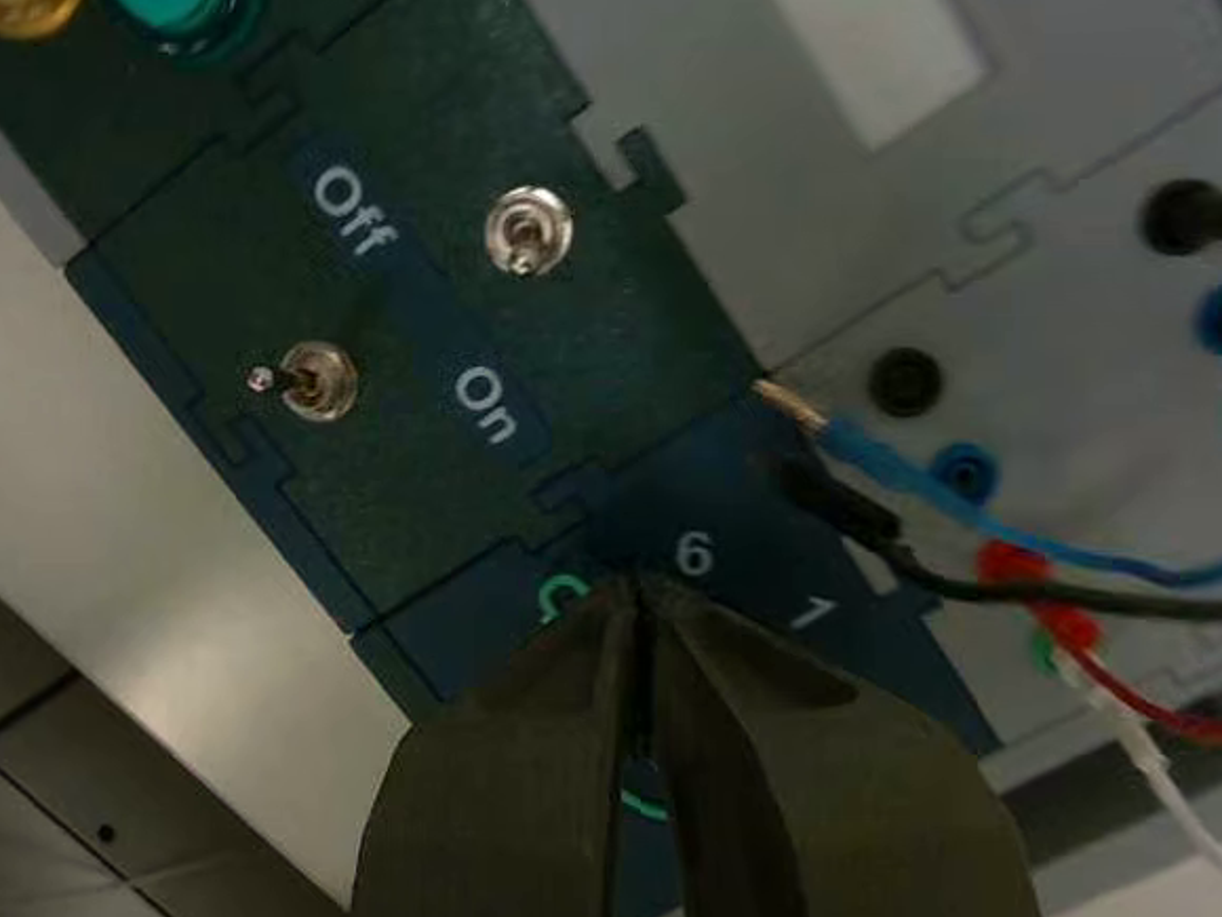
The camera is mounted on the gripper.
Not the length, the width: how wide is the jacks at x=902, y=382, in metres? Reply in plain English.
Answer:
About 0.014 meters, judging by the image.
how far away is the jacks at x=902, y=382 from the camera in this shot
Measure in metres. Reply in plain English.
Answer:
Maybe 0.175 meters.
